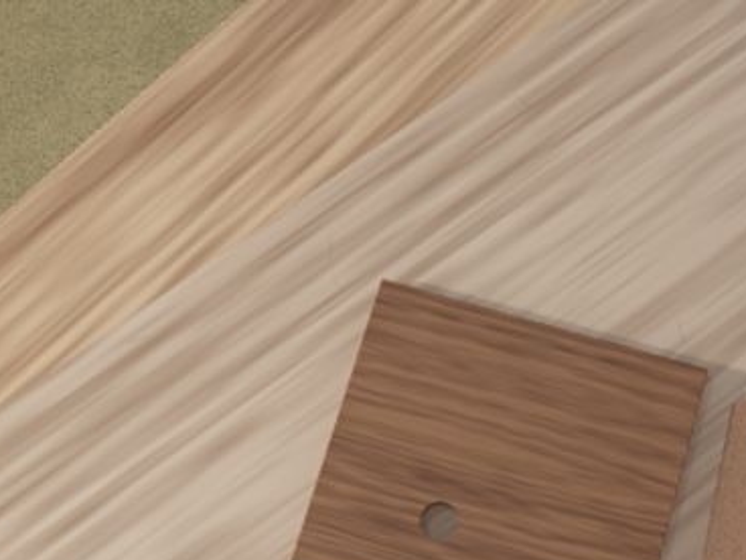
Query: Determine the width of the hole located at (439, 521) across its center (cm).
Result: 1.5 cm
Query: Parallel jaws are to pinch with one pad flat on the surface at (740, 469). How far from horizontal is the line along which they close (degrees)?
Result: 17 deg
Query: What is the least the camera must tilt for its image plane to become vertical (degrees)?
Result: 72 deg
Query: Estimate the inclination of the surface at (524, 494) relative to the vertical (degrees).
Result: 90 deg
